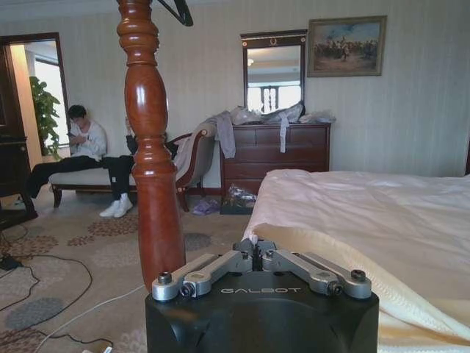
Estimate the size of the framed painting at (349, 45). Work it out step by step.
Real size ≈ 81.0 cm
Edge pixels: (308, 47), (383, 45)
Apparent size = √((383 - 308)² + (47 - 45)²) = 75 px
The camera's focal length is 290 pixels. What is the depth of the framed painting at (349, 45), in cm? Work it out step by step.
Distance = focal length · real size / apparent size = 290 · 81.0 / 75 = 313.2 cm
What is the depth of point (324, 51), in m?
3.265
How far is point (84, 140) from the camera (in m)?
3.629
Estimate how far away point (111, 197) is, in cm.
363.6
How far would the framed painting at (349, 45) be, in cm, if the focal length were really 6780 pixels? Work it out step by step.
Distance = focal length · real size / apparent size = 6780 · 81.0 / 75 = 7322.4 cm
